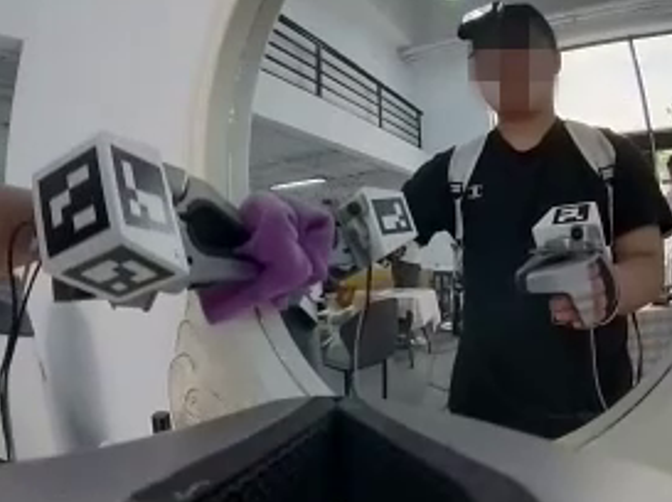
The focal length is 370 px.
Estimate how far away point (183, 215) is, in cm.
28.1
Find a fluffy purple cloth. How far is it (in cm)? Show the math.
Pixel: (291, 232)
Endpoints: (248, 312), (303, 202)
Size in the image = sqrt((303 - 248)**2 + (312 - 202)**2) = 123 px
Physical size ~ 11.7 cm
Distance from the camera = focal length * physical size / size in the image = 370 * 11.7 / 123 = 35.2 cm
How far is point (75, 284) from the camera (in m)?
0.195
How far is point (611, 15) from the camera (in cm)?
439.9
